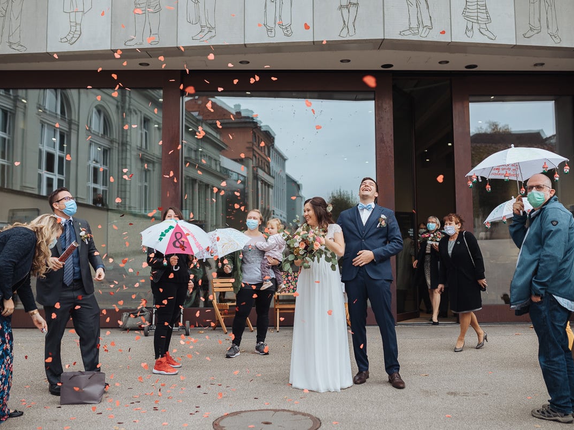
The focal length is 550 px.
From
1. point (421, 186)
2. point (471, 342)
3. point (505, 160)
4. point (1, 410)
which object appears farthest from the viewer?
point (421, 186)

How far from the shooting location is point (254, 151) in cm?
1089

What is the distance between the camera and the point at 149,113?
10756mm

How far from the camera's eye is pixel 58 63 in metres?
10.3

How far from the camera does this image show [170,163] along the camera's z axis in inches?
417

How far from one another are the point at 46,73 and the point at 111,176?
7.77 ft

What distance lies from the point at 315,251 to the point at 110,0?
22.3 ft

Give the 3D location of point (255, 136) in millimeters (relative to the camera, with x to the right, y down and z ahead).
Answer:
(-619, -1562, 10953)

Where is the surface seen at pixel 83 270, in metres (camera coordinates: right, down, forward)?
(-2.05, 0.56, 5.56)

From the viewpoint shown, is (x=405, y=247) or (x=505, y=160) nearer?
(x=505, y=160)

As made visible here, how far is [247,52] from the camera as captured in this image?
980cm

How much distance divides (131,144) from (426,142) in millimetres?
6489

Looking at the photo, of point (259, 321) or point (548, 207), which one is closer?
point (548, 207)

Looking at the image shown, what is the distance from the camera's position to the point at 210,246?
659 centimetres

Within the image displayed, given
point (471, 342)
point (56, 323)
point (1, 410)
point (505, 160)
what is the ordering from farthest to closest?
point (471, 342) > point (505, 160) > point (56, 323) > point (1, 410)

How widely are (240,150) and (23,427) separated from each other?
7252 millimetres

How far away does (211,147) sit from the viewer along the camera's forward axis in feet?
35.5

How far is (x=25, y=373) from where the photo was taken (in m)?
6.38

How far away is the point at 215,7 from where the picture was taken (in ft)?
31.3

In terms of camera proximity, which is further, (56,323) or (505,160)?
(505,160)

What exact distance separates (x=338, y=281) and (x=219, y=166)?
5.65m

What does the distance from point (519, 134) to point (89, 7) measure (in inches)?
332

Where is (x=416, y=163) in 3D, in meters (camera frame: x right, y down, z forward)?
(2.81, -1.13, 12.02)
